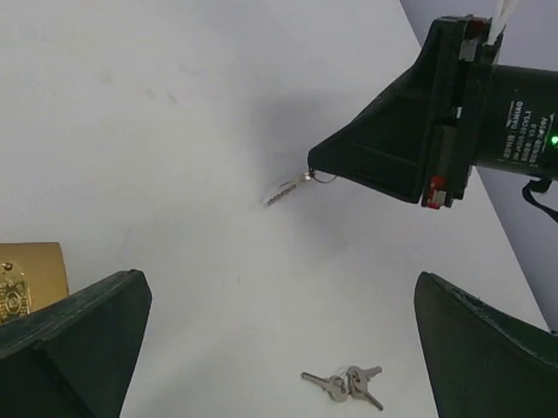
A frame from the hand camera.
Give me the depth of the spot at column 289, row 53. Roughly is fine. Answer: It's about 45 cm away.
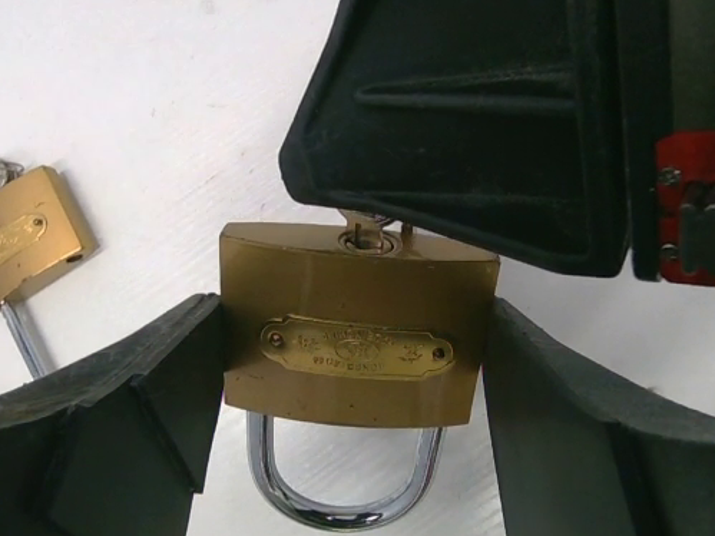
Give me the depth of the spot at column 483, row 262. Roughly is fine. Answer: It's about 13 cm away.
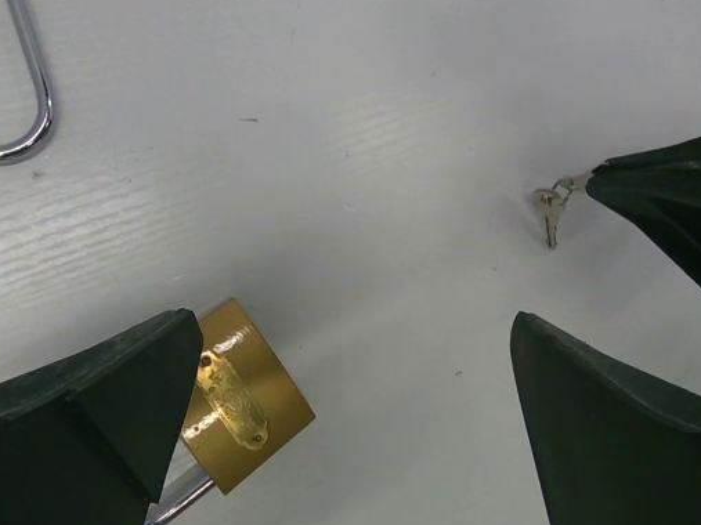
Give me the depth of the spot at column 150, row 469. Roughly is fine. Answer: It's about 12 cm away.
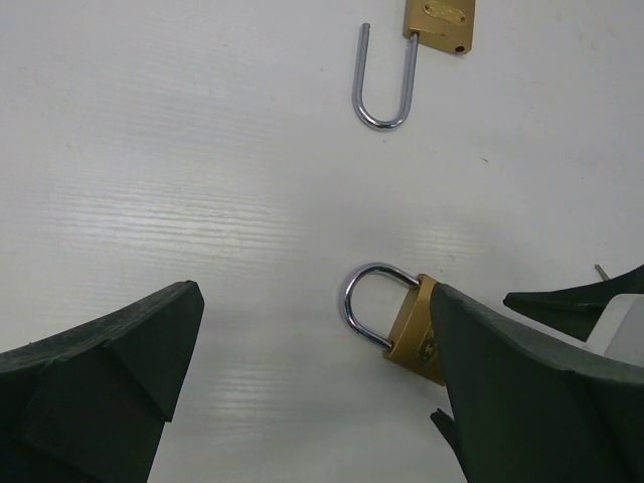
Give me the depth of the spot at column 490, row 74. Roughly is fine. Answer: It's about 33 cm away.
